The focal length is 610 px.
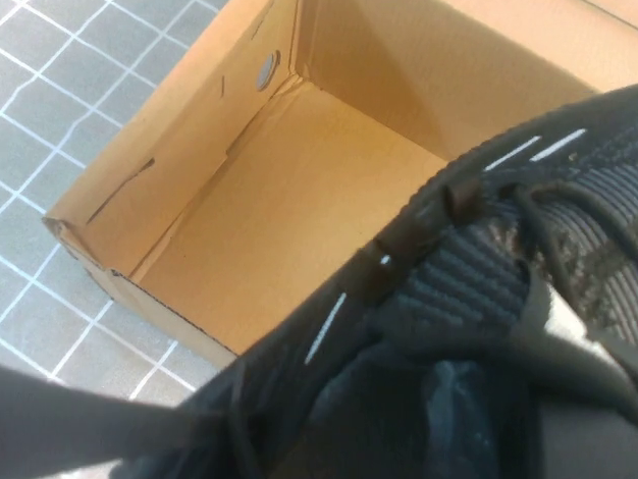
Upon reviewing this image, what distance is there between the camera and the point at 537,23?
0.331 m

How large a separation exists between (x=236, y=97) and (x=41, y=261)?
0.162 m

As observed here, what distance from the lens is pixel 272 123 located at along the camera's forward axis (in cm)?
43.1

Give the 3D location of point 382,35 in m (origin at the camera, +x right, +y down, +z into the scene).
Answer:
(0.038, -0.123, 0.372)

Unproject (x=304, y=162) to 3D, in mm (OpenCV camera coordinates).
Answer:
(-10, -53, 424)

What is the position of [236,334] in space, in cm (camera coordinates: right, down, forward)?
(-5.1, 5.9, 37.8)

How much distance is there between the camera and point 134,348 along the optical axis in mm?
373

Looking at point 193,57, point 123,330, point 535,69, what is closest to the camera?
point 193,57

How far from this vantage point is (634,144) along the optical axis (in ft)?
0.488

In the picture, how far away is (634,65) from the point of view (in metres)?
0.332

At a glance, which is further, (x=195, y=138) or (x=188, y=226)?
(x=188, y=226)

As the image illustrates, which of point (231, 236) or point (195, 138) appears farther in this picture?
point (231, 236)

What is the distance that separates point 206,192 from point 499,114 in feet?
0.626

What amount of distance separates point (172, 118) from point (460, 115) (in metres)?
0.186

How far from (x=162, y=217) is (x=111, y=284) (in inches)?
2.68

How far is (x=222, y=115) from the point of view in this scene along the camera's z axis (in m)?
0.354

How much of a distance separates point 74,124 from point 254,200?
13.5cm

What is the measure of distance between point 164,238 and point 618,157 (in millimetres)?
297

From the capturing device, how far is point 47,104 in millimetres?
424

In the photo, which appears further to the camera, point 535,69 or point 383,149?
point 383,149

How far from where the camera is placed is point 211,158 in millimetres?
389

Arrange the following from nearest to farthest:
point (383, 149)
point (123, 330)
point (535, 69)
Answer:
point (535, 69) < point (123, 330) < point (383, 149)

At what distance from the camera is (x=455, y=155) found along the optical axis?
424 millimetres
